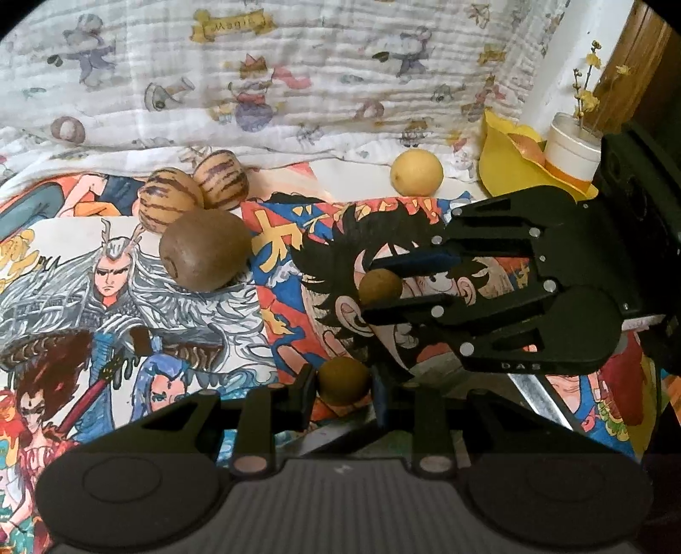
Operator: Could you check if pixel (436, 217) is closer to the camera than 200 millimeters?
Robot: No.
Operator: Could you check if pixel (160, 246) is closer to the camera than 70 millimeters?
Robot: No.
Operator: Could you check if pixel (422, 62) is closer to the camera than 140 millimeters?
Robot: No.
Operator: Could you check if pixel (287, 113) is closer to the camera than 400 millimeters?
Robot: Yes.
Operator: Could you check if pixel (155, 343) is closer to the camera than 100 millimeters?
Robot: No.
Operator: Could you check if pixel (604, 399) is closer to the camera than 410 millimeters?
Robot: Yes.
